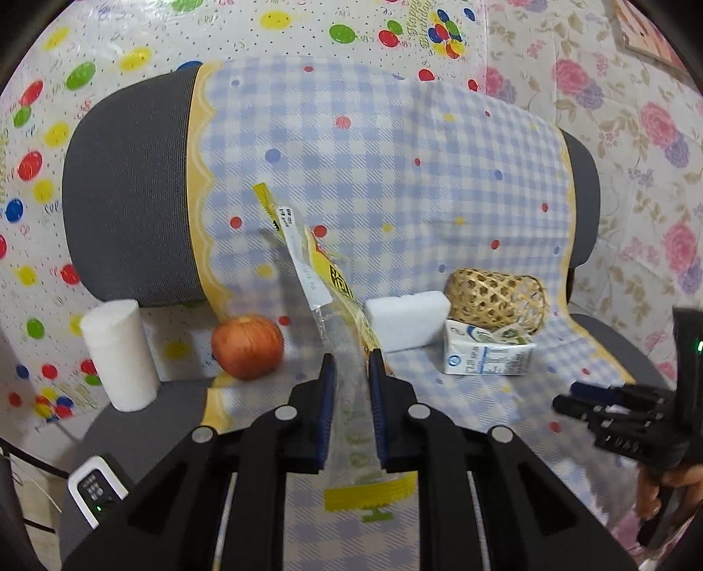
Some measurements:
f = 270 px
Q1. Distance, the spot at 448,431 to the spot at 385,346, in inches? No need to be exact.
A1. 10 inches

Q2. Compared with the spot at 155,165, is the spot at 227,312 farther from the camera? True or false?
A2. true

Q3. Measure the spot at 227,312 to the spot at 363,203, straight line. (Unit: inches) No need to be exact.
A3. 8 inches

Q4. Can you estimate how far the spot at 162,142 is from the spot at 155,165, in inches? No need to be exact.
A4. 1 inch

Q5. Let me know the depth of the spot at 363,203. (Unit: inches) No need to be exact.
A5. 10 inches

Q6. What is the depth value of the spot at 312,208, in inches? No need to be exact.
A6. 10 inches

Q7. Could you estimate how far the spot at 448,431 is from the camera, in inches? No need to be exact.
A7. 3 inches

